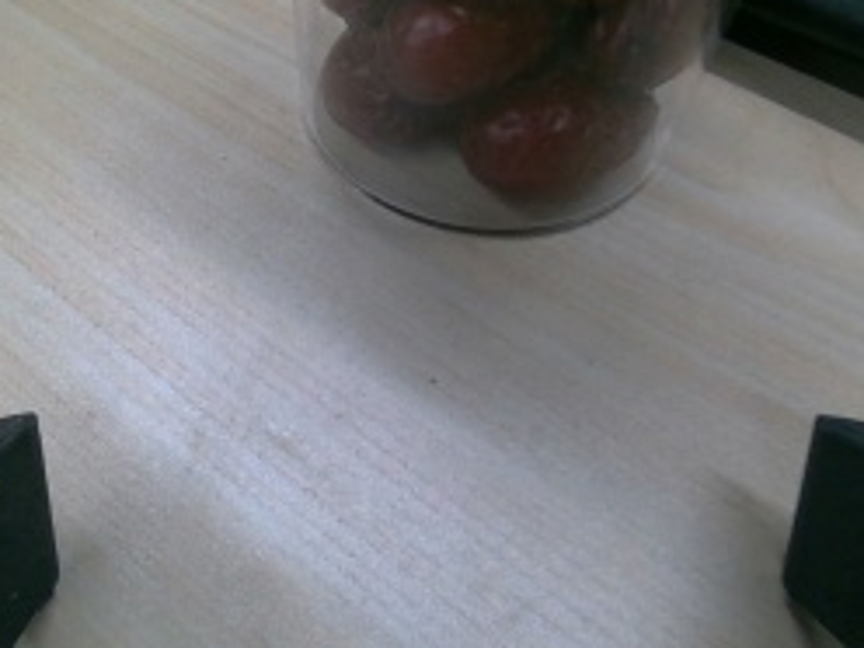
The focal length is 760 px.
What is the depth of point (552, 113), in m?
0.103
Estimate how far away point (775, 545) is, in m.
0.099
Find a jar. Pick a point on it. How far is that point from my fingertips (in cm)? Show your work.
Where the fingertips would meet: at (410, 437), depth ~ 11.2 cm
Jar: at (492, 85), depth ~ 9.9 cm
Forward = object depth - fingertip depth = 9.9 - 11.2 = -1.3 cm
Right of the fingertips ~ 1.0 cm
Down from the fingertips ~ -4.7 cm
Total distance = sqrt(forward**2 + right**2 + down**2) = sqrt((-1.3)**2 + 1.0**2 + (-4.7)**2) = 5.0 cm
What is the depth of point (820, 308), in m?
0.115
